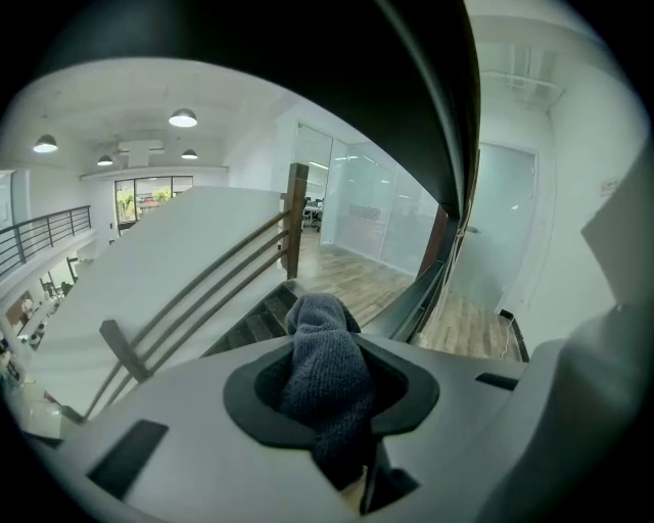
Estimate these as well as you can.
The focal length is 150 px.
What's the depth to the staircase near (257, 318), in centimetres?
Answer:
151
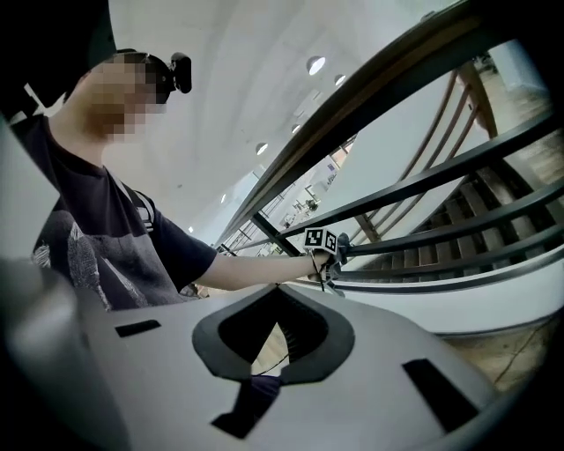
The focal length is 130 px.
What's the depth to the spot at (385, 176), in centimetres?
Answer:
136
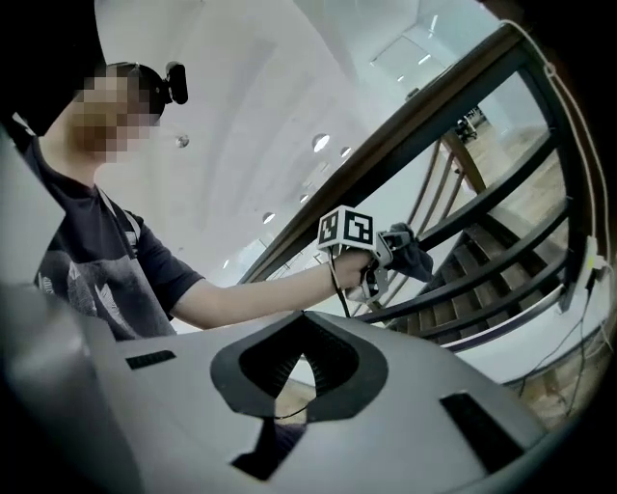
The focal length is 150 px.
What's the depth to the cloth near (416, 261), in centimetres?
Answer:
27
